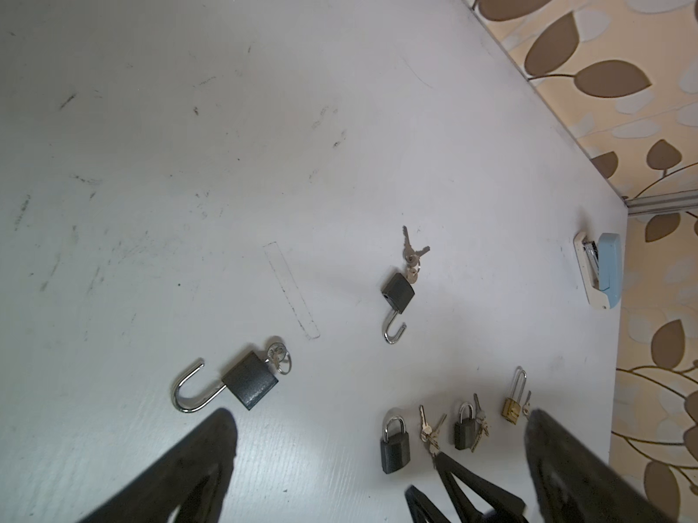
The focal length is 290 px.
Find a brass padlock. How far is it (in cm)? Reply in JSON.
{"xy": [511, 409], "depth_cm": 42.2}
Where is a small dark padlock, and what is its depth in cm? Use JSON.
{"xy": [465, 426], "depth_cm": 36.5}
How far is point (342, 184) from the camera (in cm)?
28.8
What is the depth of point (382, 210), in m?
0.314
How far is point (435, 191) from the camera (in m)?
0.360
